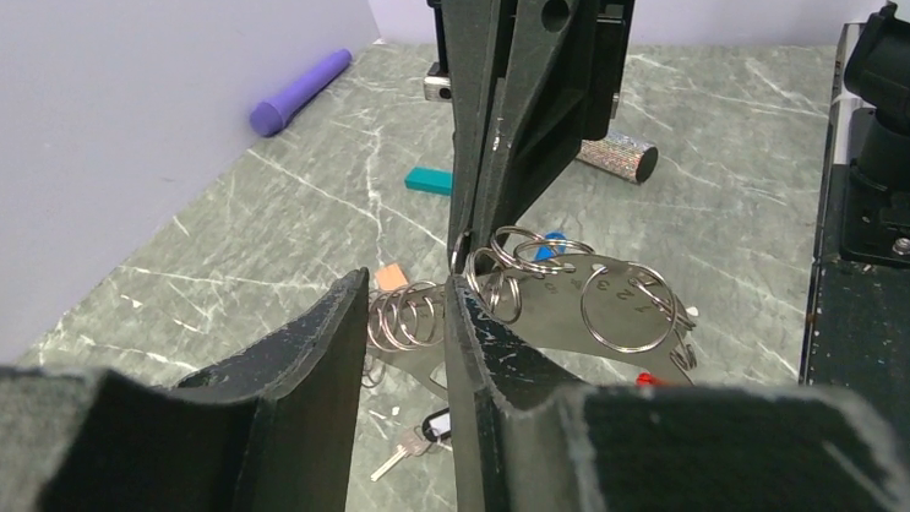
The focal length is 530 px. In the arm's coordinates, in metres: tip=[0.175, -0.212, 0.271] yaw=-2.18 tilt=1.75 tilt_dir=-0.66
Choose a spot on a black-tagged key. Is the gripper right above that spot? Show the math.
Black-tagged key: pixel (429, 426)
Going straight down, the gripper lands: below the image
Gap right in the image ≈ -0.062 m
Gap up in the image ≈ 0.099 m
Image right, in the arm's axes = (cos(yaw), sin(yaw)) = (cos(-2.18), sin(-2.18)) = (-0.572, -0.820)
Image up, in the arm's axes = (-sin(yaw), cos(yaw)) = (0.820, -0.572)
Move = gap right * image right + gap up * image up = -0.062 * (-0.572, -0.820) + 0.099 * (0.820, -0.572) = (0.117, -0.006) m
New position = tip + move = (0.175, -0.212) + (0.117, -0.006) = (0.292, -0.218) m
Distance to move = sqrt(0.117^2 + (-0.006)^2) = 0.117 m
Lined up (within 0.02 m)? 0.117 >= 0.02, so no
